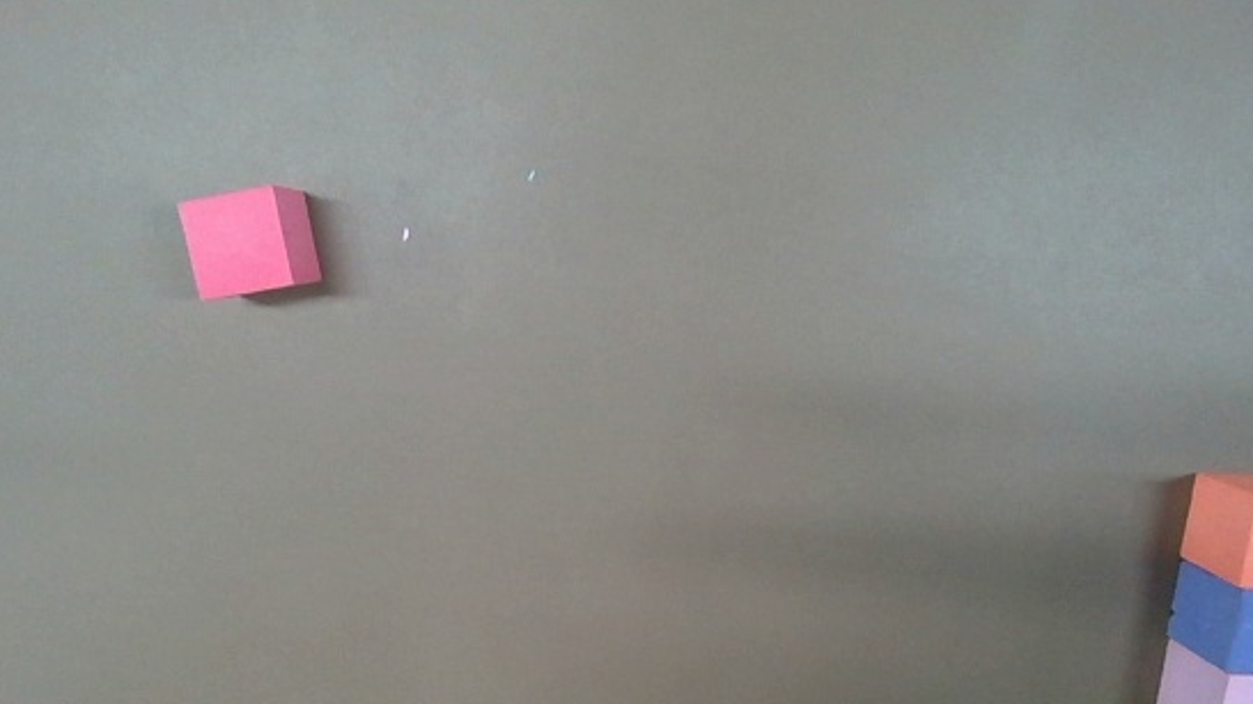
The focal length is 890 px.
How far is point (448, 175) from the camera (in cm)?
57.9
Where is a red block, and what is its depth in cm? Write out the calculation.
Pixel: (251, 239)
Opposite edges: (190, 253), (314, 231)
Size in pixels = sqrt((314 - 190)^2 + (253 - 231)^2) = 126 px
Actual size ≈ 7.8 cm
Distance from the camera = focal length * actual size / size in pixels = 890 * 7.8 / 126 = 55.1 cm
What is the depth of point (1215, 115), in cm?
56.2
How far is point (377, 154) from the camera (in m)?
0.577
